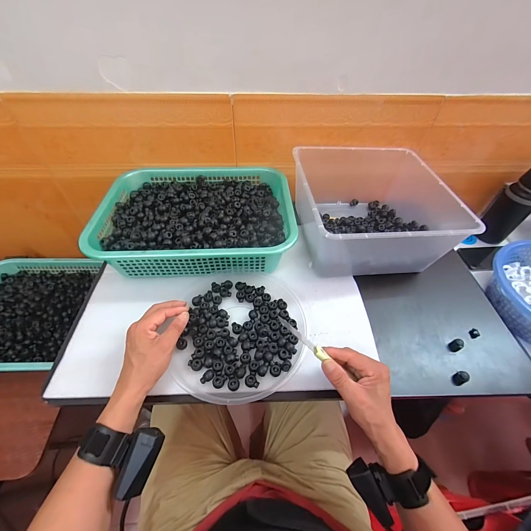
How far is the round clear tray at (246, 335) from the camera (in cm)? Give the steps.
Endpoints: (176, 349), (305, 349)
Real size ≈ 22.2 cm
Apparent size = 305 − 176 = 129 px
Focal length ≈ 260 px
Distance = focal length × real size ÷ apparent size = 260 × 22.2 ÷ 129 = 44.7 cm
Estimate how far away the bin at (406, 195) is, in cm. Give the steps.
Endpoints: (299, 221), (482, 222)
Real size ≈ 40.2 cm
Apparent size = √((482 − 299)² + (222 − 221)²) = 183 px
Distance = focal length × real size ÷ apparent size = 260 × 40.2 ÷ 183 = 57.1 cm
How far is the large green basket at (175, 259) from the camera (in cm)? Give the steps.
Endpoints: (82, 230), (298, 230)
Real size ≈ 46.5 cm
Apparent size = 298 − 82 = 216 px
Distance = focal length × real size ÷ apparent size = 260 × 46.5 ÷ 216 = 56.0 cm
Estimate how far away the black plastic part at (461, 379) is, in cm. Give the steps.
Endpoints: (451, 378), (470, 378)
Real size ≈ 3.1 cm
Apparent size = 470 − 451 = 19 px
Distance = focal length × real size ÷ apparent size = 260 × 3.1 ÷ 19 = 42.4 cm
